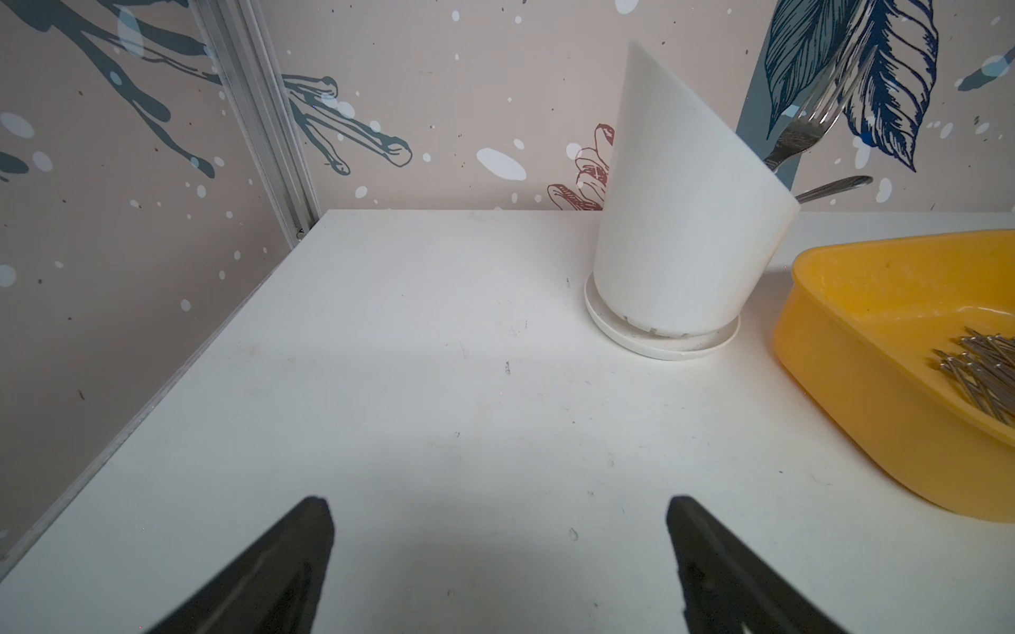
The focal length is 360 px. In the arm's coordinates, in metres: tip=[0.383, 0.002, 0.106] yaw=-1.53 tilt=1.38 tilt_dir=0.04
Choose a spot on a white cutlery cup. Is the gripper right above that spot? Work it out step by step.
White cutlery cup: pixel (699, 212)
Where the gripper would land: (505, 622)
Error right in the image ~ 0.107 m
Error up in the image ~ 0.135 m
Image right, in the arm's axes = (cos(yaw), sin(yaw)) = (cos(-1.53), sin(-1.53)) = (0.041, -0.999)
Image up, in the arm's axes = (-sin(yaw), cos(yaw)) = (0.999, 0.041)
Move = error right * image right + error up * image up = 0.107 * (0.041, -0.999) + 0.135 * (0.999, 0.041) = (0.139, -0.101) m
Goal = tip + move = (0.383, 0.002) + (0.139, -0.101) = (0.522, -0.099) m
Length of the move = sqrt(0.139**2 + (-0.101)**2) = 0.172 m
Lined up (within 0.02 m)? 0.172 >= 0.02, so no
